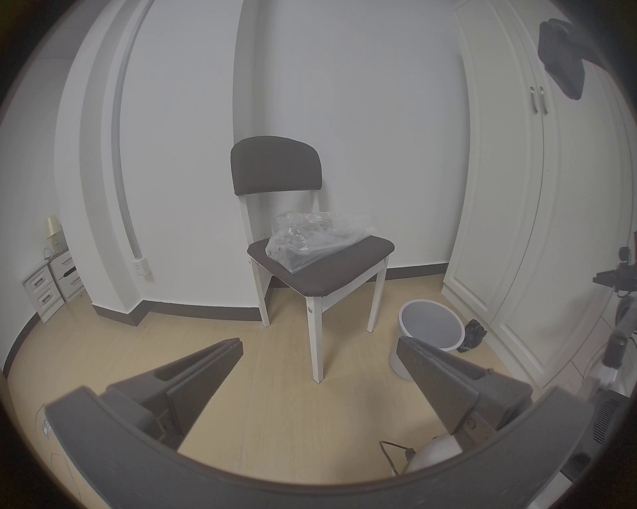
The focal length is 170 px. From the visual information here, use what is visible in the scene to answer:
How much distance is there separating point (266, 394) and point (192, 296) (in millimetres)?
594

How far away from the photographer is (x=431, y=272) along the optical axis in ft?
3.710

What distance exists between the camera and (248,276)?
2.320 ft

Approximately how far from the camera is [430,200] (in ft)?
2.965

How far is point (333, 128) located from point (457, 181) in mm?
838

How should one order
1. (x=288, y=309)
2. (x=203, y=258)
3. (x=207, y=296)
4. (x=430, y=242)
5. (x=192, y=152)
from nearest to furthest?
(x=192, y=152), (x=203, y=258), (x=207, y=296), (x=288, y=309), (x=430, y=242)

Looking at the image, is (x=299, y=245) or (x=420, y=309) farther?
(x=420, y=309)

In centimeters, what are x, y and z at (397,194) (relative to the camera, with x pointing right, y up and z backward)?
(44.6, 34.5, -88.1)

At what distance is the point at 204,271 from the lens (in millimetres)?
686

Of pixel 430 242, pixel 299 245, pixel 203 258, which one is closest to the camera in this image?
pixel 299 245

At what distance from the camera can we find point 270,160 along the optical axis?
538 mm

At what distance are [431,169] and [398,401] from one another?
1.140m

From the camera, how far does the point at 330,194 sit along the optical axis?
0.858 meters

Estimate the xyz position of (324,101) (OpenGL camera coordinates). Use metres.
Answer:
(0.032, 0.746, -0.655)

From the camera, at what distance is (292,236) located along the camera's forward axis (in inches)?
16.12

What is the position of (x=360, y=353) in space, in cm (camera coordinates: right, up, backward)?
(17.2, -40.1, -63.5)

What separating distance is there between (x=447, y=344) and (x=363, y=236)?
0.487 metres

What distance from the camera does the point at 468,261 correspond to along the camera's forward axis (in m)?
0.700

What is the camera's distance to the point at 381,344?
663 millimetres

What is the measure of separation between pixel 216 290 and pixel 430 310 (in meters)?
0.922

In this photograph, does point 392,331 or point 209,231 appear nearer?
point 209,231

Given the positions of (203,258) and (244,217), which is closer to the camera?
(244,217)

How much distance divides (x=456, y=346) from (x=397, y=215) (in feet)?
2.469
